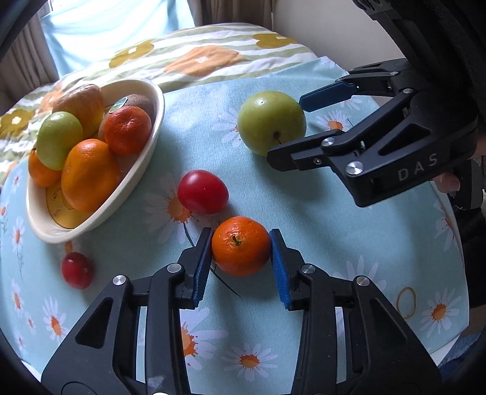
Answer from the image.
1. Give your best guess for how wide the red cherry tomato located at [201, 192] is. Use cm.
3.5
